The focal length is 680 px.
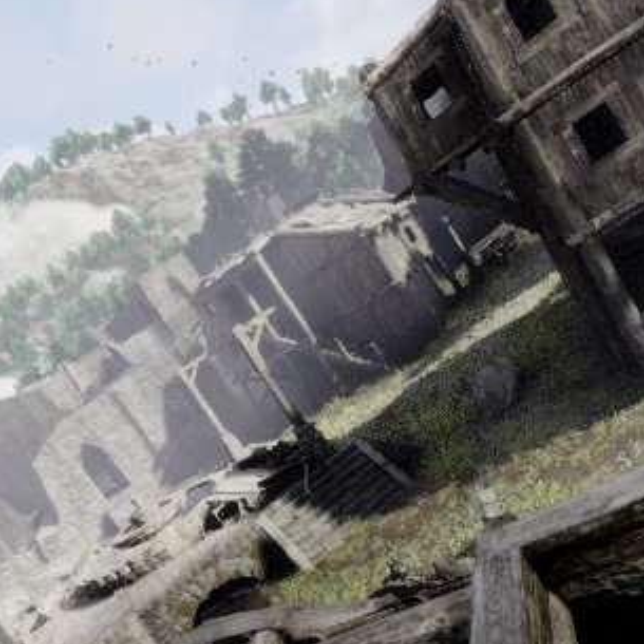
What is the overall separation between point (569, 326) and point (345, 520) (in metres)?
10.8

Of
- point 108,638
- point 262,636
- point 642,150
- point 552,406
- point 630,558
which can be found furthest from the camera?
point 552,406

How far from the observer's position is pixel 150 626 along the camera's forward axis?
54.3 ft

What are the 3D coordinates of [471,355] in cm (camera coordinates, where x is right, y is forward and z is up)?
(613, 2849, -158)

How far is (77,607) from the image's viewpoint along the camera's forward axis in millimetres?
21488

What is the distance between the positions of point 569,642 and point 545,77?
12.6 meters

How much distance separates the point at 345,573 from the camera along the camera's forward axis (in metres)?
15.4

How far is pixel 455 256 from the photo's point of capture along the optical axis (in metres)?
46.1

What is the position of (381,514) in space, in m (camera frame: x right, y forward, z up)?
(1.57, 17.77, -5.24)

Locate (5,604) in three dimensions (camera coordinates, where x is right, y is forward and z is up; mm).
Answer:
(-18593, 36547, -16577)

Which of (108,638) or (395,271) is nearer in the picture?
(108,638)

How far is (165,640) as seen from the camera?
1663cm

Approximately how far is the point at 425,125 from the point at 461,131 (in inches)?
34.1

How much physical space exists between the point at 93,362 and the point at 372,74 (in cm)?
5963

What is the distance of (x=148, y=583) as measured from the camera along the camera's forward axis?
18.8 m

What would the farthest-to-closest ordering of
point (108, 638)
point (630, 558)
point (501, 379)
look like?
point (501, 379) → point (108, 638) → point (630, 558)

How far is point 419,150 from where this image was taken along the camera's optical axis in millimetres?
17552

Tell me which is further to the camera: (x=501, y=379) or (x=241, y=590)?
(x=501, y=379)

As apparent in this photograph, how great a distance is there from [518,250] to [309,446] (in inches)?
875

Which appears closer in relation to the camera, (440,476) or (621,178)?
(621,178)

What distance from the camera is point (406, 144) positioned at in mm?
17540

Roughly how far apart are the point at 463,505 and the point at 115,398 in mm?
32013

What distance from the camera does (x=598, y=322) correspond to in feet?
56.3
